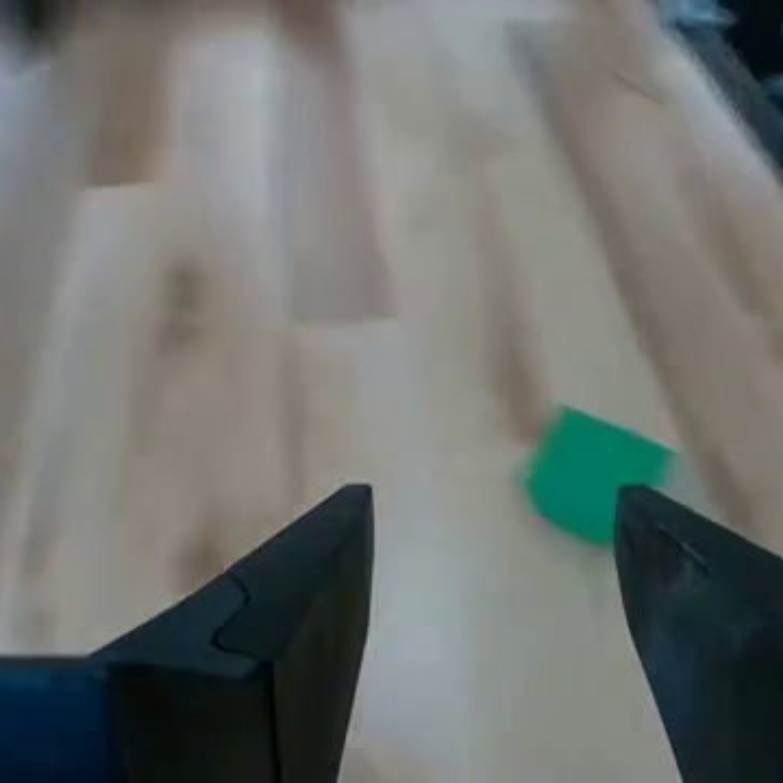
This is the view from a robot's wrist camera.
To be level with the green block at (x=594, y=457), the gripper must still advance 0.096 meters.
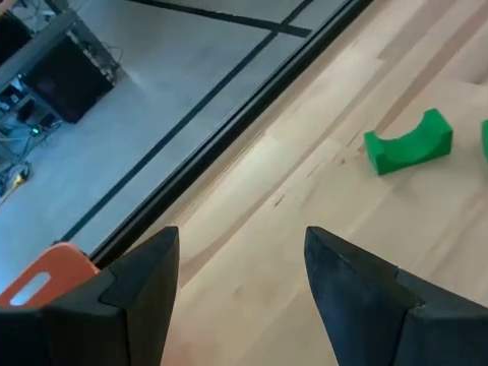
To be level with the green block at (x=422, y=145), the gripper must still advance 0.178 meters.
